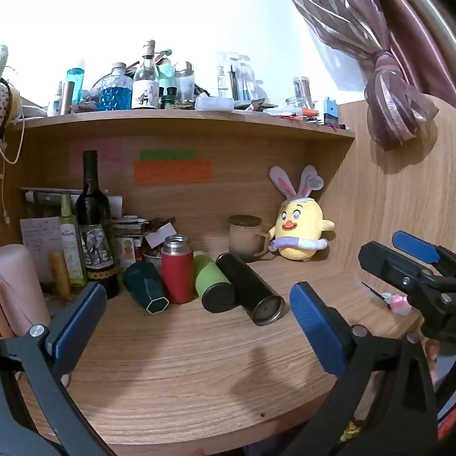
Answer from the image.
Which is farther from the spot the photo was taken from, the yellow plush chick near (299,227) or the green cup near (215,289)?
The yellow plush chick.
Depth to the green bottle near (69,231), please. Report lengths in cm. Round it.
39 centimeters.
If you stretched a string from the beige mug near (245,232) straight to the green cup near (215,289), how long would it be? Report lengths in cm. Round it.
23 centimeters.
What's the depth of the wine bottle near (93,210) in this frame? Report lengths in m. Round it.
0.37 meters.
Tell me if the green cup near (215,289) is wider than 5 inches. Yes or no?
No.
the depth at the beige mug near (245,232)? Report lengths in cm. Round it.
56 centimeters.
